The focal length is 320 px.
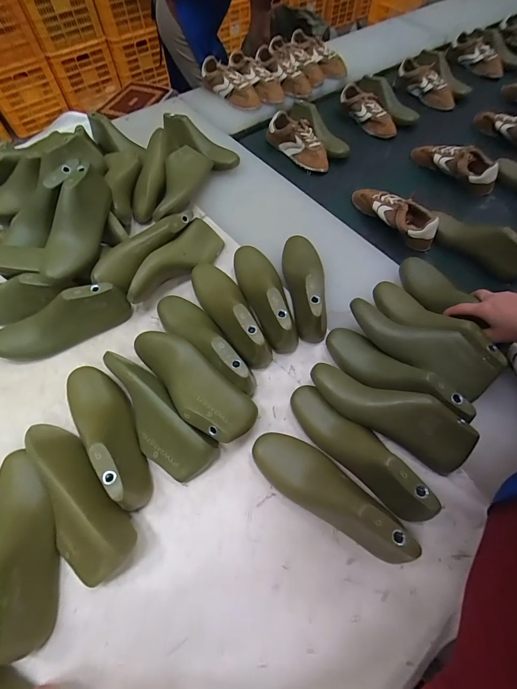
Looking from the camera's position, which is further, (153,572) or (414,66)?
(414,66)

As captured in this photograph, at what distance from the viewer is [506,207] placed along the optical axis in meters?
0.835

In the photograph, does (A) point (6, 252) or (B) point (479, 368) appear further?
(A) point (6, 252)

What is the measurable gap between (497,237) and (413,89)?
0.774 meters

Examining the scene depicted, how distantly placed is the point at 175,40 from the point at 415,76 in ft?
3.134

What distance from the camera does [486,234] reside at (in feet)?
2.231

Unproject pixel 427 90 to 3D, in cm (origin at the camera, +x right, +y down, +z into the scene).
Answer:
(56.4, -85.0, 108.0)

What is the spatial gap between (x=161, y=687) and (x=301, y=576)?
0.647 ft

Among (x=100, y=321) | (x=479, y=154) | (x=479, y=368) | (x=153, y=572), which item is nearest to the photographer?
(x=153, y=572)

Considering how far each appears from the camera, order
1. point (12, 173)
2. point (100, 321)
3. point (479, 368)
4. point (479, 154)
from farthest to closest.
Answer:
1. point (479, 154)
2. point (12, 173)
3. point (100, 321)
4. point (479, 368)

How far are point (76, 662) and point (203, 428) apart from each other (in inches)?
11.97

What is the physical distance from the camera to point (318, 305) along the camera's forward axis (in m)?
0.513

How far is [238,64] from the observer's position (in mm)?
990

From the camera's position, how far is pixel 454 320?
50.4 centimetres

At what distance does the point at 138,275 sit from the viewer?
0.555m

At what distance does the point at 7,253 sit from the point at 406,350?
69.3 cm

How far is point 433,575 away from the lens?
0.406 meters

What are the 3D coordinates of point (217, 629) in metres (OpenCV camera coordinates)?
(-0.050, 0.349, 0.395)

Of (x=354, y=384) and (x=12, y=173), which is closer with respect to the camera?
(x=354, y=384)

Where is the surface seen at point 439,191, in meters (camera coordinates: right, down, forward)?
(0.472, -0.399, 0.840)

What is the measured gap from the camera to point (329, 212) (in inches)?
29.04

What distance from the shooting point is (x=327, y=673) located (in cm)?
36.7

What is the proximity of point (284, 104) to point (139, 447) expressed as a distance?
1.031 metres
